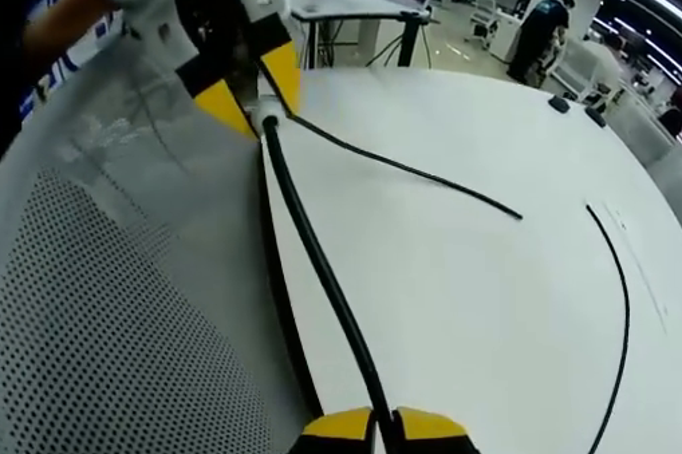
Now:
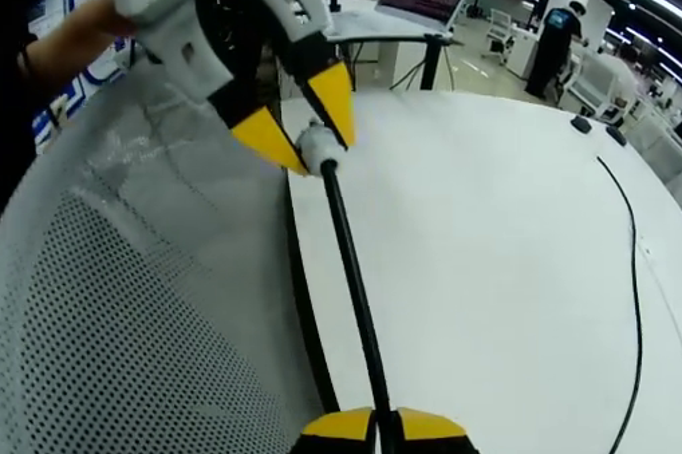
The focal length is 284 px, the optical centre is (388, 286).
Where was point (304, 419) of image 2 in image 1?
[281, 396]
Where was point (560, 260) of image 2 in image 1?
[538, 235]
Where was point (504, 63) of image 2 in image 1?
[487, 47]
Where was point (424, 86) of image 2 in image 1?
[401, 63]
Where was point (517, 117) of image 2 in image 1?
[496, 97]
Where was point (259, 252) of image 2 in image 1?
[233, 229]
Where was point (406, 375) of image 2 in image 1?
[382, 349]
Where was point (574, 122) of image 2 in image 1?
[552, 102]
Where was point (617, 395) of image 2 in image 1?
[597, 371]
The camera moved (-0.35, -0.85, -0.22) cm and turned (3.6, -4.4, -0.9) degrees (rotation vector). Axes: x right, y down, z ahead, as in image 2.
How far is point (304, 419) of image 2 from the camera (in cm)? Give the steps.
Match in image 1: (281, 396)
Lens distortion: too large to triangulate
Depth by eye: about 20.5 cm
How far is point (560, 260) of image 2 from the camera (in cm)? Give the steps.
Match in image 1: (538, 235)
Lens distortion: too large to triangulate
Depth by eye: about 31.8 cm
